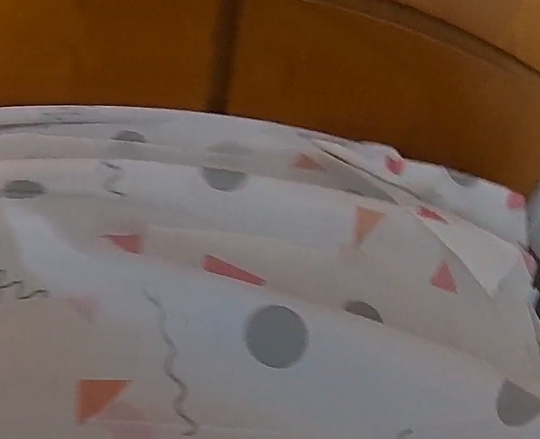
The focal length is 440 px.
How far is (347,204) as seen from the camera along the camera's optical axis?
316 millimetres

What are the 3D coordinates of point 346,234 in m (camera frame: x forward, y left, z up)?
(0.312, -0.054, -0.008)

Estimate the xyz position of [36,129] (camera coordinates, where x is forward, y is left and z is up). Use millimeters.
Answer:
(349, 196, 90)

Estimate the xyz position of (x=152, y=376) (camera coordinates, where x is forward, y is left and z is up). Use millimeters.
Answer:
(207, 59, -79)

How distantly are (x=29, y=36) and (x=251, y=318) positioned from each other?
12.07 inches

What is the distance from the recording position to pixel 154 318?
22.5 centimetres

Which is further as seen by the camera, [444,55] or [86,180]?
[444,55]

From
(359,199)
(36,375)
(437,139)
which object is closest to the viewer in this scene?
(36,375)

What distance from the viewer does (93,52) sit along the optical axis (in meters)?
0.35

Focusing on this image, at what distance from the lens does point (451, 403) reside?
0.20m

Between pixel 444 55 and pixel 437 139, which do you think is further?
pixel 437 139

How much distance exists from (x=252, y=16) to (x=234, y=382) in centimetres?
29.1

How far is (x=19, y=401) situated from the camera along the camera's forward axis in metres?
0.18

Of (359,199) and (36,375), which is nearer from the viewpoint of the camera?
(36,375)

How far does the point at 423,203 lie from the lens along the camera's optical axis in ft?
1.16

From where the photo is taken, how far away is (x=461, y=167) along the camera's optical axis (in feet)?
1.50

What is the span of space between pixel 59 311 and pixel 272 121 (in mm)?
266

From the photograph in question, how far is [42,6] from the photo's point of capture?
31.2cm

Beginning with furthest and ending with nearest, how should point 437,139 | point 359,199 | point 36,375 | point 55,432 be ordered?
point 437,139 → point 359,199 → point 36,375 → point 55,432

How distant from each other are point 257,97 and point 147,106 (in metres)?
0.10

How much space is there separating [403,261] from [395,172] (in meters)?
0.09

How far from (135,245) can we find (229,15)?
217 mm

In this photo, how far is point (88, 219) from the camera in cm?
26.3
